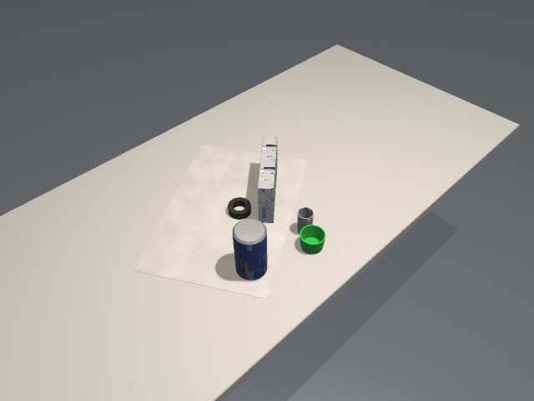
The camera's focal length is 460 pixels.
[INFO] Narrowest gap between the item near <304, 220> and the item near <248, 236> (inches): 4.2
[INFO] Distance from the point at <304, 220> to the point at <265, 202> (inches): 3.6
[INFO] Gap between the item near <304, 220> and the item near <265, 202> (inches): 2.2
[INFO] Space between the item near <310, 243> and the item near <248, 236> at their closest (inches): 3.2
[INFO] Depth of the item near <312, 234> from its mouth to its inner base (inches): 1.4
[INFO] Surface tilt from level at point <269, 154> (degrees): 0
